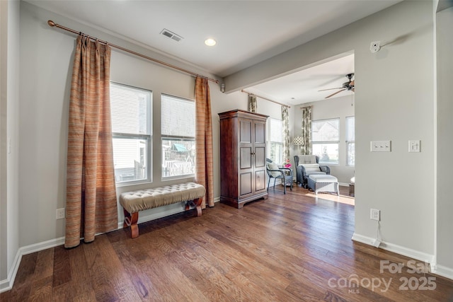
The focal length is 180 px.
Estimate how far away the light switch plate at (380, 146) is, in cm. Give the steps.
Edges: (370, 146), (391, 146)
True span ≈ 24.4 cm
Apparent span = 391 - 370 = 21 px
Depth = focal length * true span / apparent span = 180 * 24.4 / 21 = 209.1 cm
